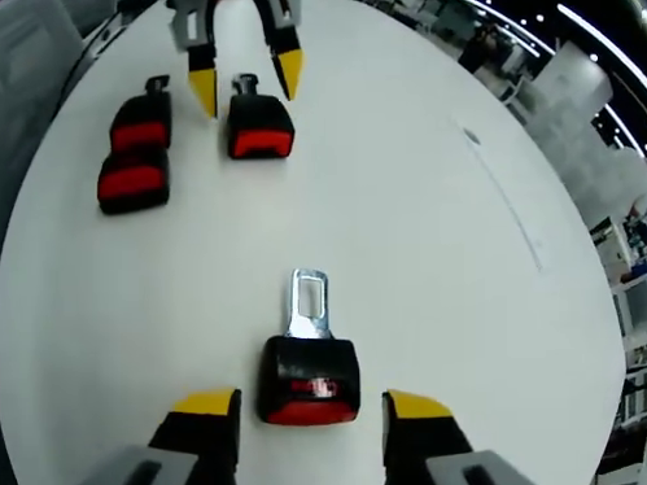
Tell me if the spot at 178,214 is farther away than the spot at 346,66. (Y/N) N.
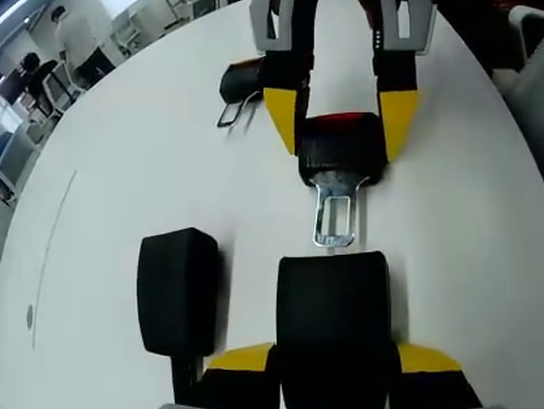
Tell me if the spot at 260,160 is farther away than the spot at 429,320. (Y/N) Y.
